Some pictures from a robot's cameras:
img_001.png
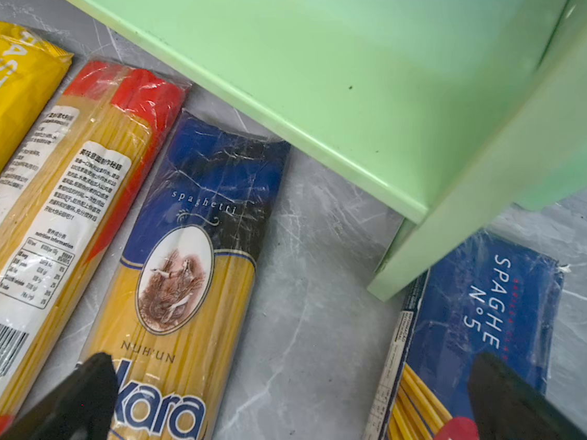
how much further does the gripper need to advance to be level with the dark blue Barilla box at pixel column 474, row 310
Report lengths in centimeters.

Along where the gripper points, the separation between its tips and the dark blue Barilla box at pixel column 474, row 310 is 6.8 cm.

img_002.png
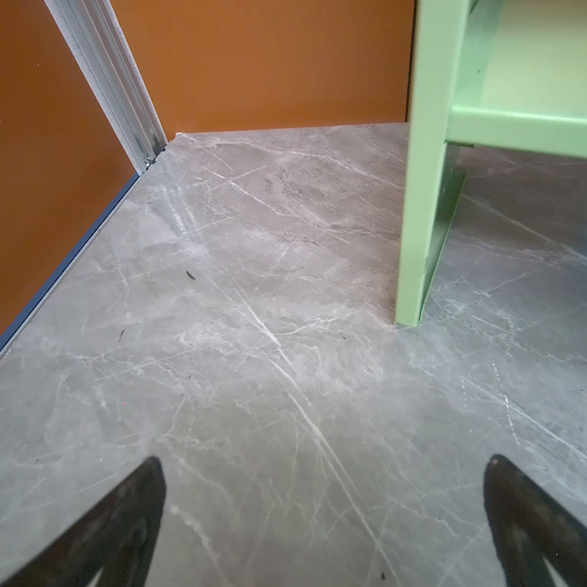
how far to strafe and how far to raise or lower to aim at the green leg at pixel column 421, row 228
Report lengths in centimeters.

The horizontal and vertical correction to target the green leg at pixel column 421, row 228 is 4.2 cm right and 4.7 cm up.

